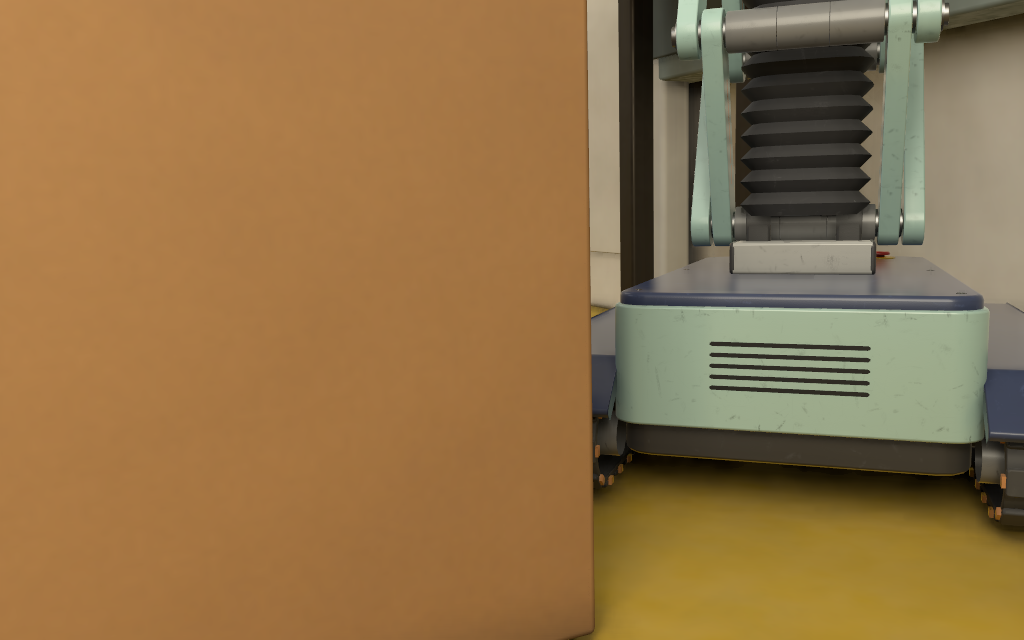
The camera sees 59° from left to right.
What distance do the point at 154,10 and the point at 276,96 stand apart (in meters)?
0.071

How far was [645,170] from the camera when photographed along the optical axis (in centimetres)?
198.1

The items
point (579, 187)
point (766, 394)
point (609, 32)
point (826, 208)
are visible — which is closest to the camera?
point (579, 187)

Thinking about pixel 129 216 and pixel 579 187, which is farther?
pixel 579 187

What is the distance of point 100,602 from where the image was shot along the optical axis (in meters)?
0.470

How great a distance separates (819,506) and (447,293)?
0.489m

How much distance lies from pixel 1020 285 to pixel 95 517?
1.393 m

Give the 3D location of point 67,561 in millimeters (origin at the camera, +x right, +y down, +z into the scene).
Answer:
(-227, 123, 461)

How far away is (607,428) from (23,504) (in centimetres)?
54.5

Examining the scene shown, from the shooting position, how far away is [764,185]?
102.9 cm

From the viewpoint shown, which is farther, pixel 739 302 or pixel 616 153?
pixel 616 153

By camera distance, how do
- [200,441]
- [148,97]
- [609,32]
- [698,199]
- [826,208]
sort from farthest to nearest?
[609,32]
[698,199]
[826,208]
[200,441]
[148,97]

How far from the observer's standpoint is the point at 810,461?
31.59 inches

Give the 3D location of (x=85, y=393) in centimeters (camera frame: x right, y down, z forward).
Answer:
(-21.6, 3.7, 45.6)

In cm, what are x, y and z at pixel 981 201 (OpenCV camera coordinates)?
(76.1, -19.2, 146.2)

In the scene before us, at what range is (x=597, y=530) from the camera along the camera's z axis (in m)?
0.797

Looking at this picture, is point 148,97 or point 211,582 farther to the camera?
point 211,582

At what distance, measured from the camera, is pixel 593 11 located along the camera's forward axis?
227.6cm

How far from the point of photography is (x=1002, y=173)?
142.5cm

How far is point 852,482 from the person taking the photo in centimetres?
91.2

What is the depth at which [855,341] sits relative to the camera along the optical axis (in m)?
0.770

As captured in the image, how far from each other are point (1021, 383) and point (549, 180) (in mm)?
465

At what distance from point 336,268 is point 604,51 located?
1883 mm
